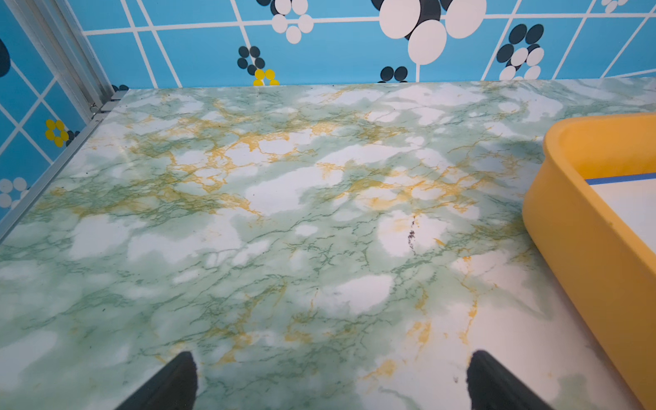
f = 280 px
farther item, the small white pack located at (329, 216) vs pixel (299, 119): not in this picture
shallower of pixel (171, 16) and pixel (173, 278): pixel (173, 278)
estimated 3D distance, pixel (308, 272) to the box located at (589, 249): 6.8 inches
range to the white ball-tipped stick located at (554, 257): white ball-tipped stick not found
